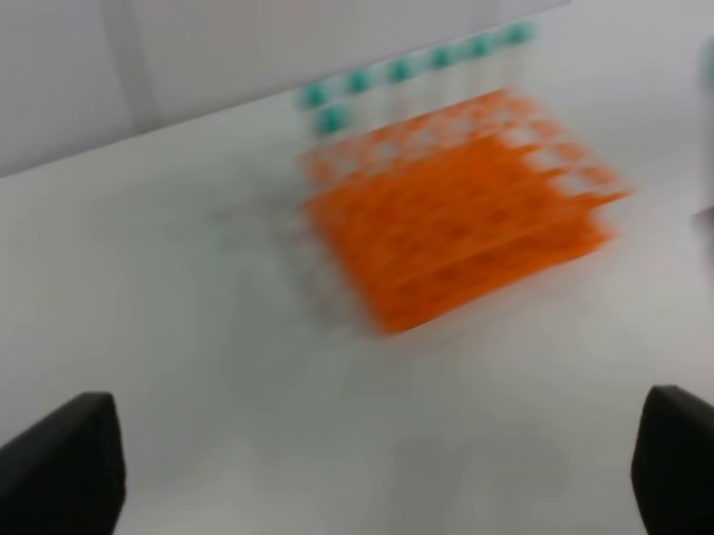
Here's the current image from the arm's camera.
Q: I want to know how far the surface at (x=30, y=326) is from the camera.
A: The camera is 42.8 cm from the surface at (x=30, y=326).
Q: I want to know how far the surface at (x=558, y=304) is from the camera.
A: The camera is 43.0 cm from the surface at (x=558, y=304).
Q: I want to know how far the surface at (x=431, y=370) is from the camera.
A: The camera is 39.7 cm from the surface at (x=431, y=370).
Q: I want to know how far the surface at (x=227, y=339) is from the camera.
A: The camera is 41.8 cm from the surface at (x=227, y=339).
